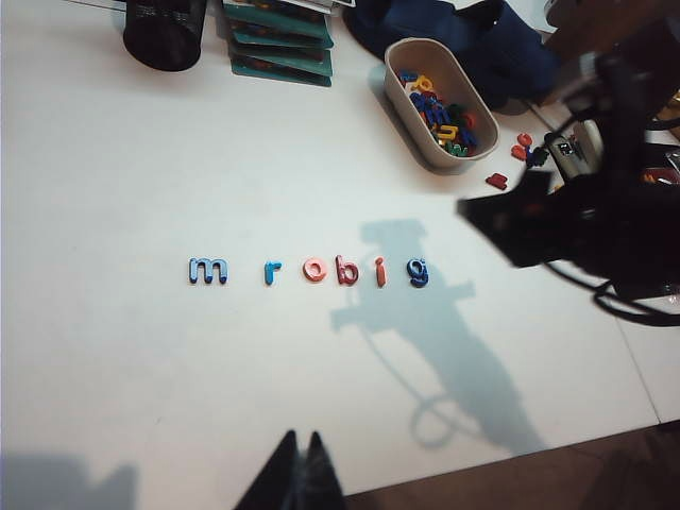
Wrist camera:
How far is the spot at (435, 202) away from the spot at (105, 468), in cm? about 44.9 centimeters
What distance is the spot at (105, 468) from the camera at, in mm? about 361 millimeters
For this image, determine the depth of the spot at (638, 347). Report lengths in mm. about 634 millimeters
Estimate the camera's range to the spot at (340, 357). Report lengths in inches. about 18.5 inches
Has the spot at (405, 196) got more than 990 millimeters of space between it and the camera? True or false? false
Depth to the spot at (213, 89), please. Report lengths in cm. about 56.1 centimeters
